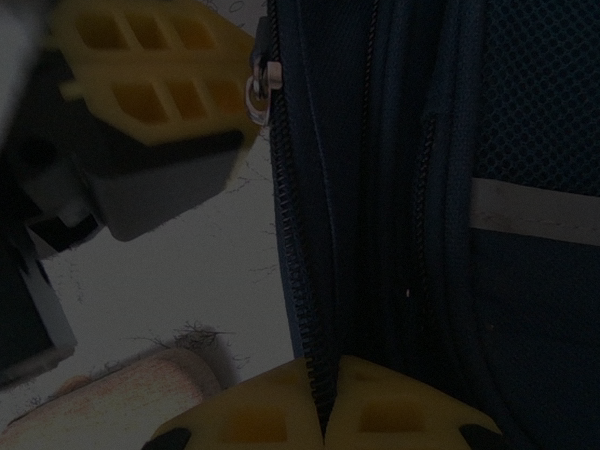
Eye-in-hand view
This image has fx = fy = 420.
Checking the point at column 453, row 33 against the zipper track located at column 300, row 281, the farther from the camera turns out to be the point at column 453, row 33.
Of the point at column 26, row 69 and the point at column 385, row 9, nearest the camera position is the point at column 26, row 69.
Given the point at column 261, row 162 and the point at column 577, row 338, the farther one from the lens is the point at column 261, row 162.
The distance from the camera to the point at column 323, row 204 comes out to 8.7 centimetres.
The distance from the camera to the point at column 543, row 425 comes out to 10.8 centimetres.
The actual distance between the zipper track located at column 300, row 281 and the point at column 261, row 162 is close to 14.1 centimetres.
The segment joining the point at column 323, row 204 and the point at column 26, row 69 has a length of 6.2 centimetres.
